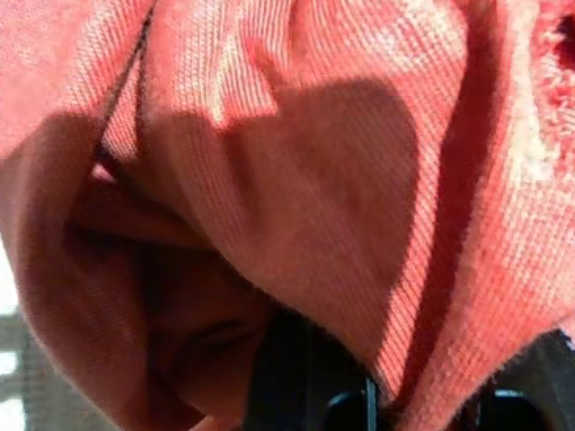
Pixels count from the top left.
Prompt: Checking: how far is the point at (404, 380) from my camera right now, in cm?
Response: Roughly 7.1 centimeters.

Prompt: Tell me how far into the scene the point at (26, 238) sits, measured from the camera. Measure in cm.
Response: Roughly 8.8 centimeters.

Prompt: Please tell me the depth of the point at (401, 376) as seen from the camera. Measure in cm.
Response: Roughly 7.1 centimeters.

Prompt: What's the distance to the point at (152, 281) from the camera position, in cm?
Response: Roughly 10.1 centimeters.

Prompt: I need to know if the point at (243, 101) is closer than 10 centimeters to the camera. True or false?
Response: True.

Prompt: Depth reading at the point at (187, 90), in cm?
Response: Roughly 7.7 centimeters.

